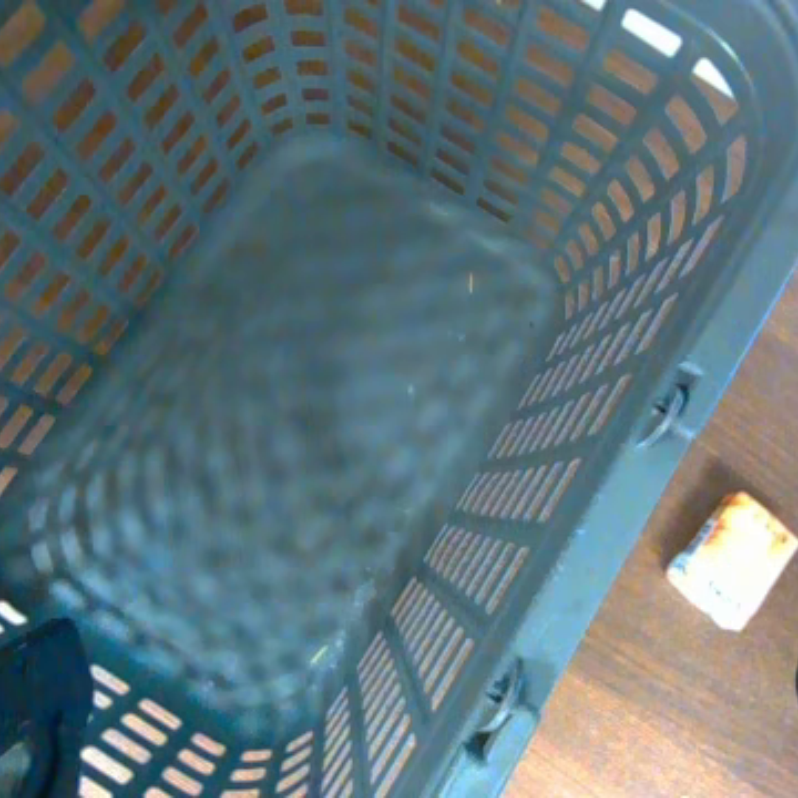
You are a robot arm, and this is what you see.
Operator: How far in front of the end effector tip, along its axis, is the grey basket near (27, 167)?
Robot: 27.3 centimetres
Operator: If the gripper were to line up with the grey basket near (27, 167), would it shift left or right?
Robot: left
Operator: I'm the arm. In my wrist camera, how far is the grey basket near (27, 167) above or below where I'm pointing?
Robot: 2.4 centimetres up
